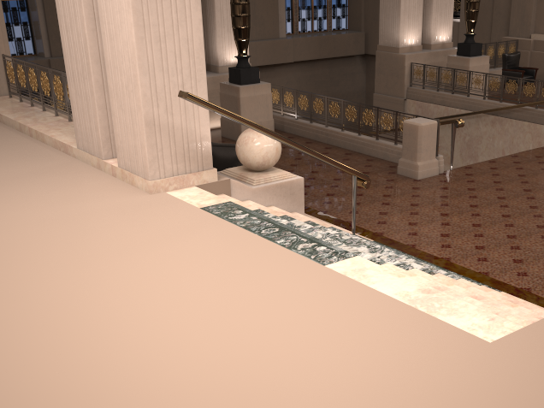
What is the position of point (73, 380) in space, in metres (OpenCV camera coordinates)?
(-1.08, 0.95, 4.08)

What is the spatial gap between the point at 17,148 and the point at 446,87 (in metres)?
10.8

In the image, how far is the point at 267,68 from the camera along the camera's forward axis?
79.1ft

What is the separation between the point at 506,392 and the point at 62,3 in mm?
6256

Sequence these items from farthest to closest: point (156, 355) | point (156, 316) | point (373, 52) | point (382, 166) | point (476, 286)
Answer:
point (373, 52), point (382, 166), point (476, 286), point (156, 316), point (156, 355)

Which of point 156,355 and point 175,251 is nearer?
point 156,355

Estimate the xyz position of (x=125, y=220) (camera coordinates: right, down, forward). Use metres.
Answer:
(-1.26, 0.15, 6.68)

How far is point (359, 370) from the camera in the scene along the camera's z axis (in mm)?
4047

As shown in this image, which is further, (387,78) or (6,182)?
(387,78)

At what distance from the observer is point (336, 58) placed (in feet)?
84.0

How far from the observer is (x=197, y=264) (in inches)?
222

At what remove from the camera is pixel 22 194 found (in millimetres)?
7504

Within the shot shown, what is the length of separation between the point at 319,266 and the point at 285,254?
36 cm

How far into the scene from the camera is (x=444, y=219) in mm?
9446

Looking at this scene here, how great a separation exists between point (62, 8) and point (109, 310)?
14.2 ft

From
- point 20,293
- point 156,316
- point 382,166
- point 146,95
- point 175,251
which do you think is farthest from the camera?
point 382,166

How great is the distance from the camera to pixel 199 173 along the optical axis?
7650 mm

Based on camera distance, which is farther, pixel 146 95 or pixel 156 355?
pixel 146 95

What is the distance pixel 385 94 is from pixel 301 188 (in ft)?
33.7

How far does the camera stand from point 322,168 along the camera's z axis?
39.2 feet

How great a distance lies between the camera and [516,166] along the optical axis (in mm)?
11783

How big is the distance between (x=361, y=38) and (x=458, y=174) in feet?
48.1

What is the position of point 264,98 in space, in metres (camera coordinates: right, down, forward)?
(-0.11, -1.84, 13.82)
